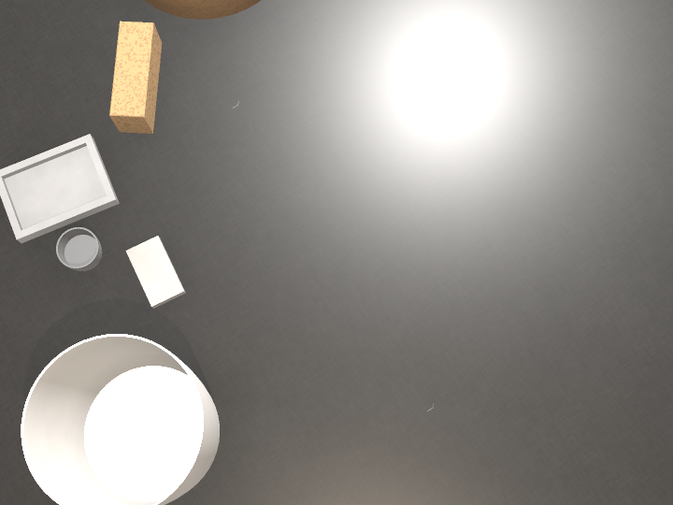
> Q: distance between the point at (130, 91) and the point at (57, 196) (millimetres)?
125 mm.
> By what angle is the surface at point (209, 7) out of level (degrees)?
77 degrees.
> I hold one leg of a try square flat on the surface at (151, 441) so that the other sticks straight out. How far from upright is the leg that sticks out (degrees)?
0 degrees.
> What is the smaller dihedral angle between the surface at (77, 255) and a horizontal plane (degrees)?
0 degrees.
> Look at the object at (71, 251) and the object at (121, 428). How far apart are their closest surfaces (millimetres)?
99 mm.
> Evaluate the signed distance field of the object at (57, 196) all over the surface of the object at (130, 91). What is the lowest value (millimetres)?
26 mm.
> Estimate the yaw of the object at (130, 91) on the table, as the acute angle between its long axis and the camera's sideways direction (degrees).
87 degrees.
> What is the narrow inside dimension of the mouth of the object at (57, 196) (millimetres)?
58 mm.
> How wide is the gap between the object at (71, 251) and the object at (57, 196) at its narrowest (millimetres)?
13 mm.
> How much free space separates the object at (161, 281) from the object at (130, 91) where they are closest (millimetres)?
106 mm.
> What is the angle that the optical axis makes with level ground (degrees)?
77 degrees.
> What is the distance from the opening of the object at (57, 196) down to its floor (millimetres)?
8 mm.
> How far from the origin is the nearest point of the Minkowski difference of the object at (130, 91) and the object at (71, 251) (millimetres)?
106 mm.
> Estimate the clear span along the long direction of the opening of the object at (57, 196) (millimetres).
86 mm.
